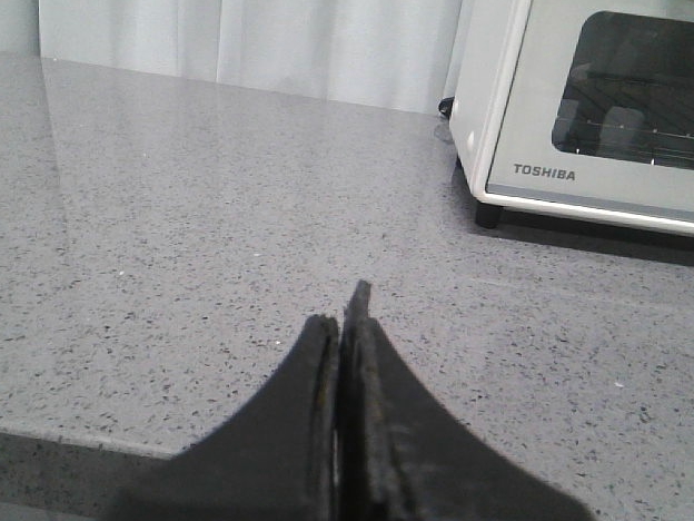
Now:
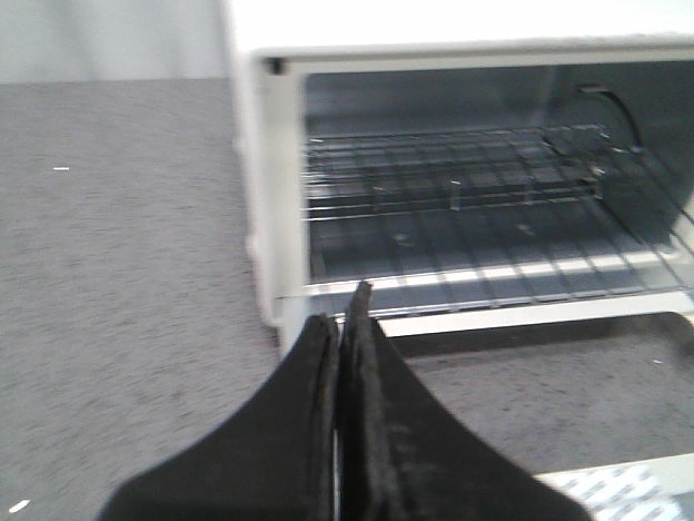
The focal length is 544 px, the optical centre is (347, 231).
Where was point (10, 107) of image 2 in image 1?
[264, 100]
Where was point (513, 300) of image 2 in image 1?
out of view
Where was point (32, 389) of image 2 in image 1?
[281, 212]
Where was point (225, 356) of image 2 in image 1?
[433, 232]
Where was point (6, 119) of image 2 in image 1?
[261, 104]
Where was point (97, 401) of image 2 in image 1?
[330, 228]
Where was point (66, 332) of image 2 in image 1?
[306, 195]
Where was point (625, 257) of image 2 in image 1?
out of view
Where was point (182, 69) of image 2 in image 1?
[395, 102]
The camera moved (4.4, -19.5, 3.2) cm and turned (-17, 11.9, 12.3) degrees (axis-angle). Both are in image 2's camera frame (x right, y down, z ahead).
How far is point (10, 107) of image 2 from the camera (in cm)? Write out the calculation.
In image 1: (264, 100)
Lens distortion: small
With the camera's turn undone = (264, 100) rotated by (17, -11.9, -12.3) degrees = (72, -65)
Shift in y = -65 - 107 = -172 px
Pixels from centre = -65 - 231 = -296 px
Depth = (focal length * move down - pixels from centre * move ahead) / shift = (544 * (-19.5) - (-296) * 3.2) / (-172) = (-10608 - (-947.2)) / (-172) = -9660.8 / (-172) = 56.2 cm
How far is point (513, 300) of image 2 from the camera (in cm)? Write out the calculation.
In image 1: out of view, so can't triangulate
Depth by eye ≈ 33.9 cm
